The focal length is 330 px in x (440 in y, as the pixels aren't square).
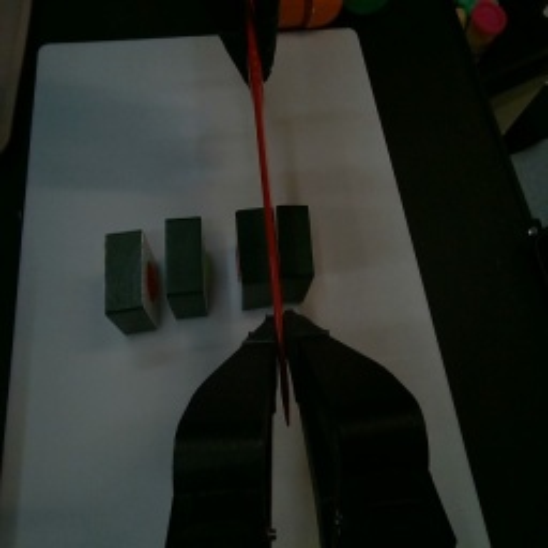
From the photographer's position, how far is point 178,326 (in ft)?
0.67

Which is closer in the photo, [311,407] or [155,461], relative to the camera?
[311,407]

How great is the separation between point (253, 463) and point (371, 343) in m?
0.15

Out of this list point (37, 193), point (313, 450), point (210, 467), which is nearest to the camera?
point (210, 467)

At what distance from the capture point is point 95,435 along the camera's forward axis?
0.18 metres

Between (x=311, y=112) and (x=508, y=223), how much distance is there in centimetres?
16.1

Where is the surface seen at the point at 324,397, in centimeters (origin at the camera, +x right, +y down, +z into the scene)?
(1.2, 2.2, 8.2)

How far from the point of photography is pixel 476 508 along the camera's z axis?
7.43 inches

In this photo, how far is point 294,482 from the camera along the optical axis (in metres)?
0.18

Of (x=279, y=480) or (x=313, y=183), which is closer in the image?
(x=279, y=480)

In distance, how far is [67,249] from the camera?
0.691 feet

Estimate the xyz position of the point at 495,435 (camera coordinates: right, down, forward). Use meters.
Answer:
(0.136, 0.072, 0.201)

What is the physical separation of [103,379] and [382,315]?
174mm

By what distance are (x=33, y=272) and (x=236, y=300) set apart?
0.13 metres

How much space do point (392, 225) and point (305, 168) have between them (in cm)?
7.0

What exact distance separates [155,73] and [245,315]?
163mm

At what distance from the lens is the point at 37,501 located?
0.564 feet

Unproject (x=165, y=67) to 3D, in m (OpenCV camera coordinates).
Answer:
(-0.085, -0.125, 0.257)

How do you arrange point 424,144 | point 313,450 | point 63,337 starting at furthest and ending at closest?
point 424,144 → point 63,337 → point 313,450

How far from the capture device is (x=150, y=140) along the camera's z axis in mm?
238

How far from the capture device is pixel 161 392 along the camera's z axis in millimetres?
191

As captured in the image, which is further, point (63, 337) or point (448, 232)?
point (448, 232)

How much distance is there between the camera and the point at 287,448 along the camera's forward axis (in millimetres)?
189
